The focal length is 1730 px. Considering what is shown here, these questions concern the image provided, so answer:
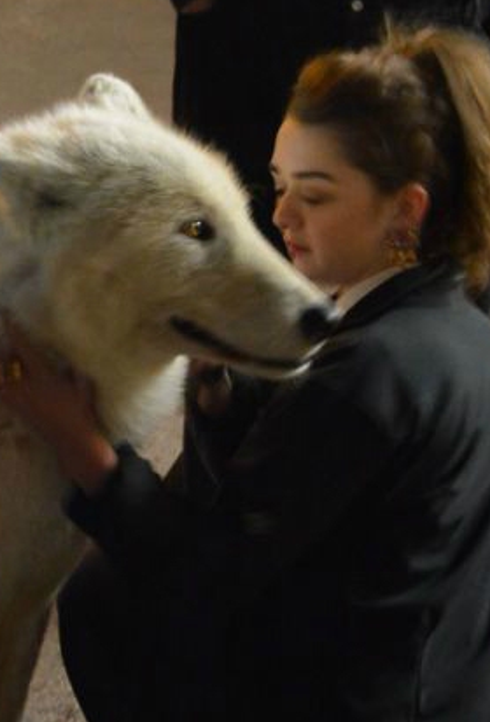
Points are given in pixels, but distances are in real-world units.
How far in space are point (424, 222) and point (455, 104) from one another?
0.20 meters

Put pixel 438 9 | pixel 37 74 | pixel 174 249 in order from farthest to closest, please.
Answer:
pixel 37 74 → pixel 438 9 → pixel 174 249

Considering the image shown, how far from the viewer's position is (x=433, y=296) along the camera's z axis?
2.76 m

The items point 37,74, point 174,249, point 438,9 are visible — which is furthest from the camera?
point 37,74

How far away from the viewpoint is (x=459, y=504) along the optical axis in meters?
2.68

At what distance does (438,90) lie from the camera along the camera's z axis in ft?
9.24

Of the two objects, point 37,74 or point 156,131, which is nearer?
point 156,131

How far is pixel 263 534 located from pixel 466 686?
42 centimetres

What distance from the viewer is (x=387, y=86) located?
279 centimetres

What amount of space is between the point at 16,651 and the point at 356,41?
1.48 metres

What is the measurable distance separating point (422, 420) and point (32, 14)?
9386 millimetres

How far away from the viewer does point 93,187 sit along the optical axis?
2485 mm

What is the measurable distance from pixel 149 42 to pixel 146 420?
828cm

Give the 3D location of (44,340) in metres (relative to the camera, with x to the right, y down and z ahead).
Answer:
(-0.30, -0.03, 2.57)

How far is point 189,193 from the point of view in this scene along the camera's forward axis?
2552mm

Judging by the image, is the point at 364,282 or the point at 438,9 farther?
the point at 438,9

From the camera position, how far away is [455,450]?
264cm

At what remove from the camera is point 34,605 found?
2943 millimetres

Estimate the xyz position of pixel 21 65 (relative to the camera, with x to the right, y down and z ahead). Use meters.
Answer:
(-1.28, -1.69, 9.76)

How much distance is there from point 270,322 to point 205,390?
586 millimetres

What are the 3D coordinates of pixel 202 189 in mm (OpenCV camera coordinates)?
(-64, -256, 2569)

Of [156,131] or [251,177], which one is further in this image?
[251,177]

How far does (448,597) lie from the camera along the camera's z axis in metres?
2.71
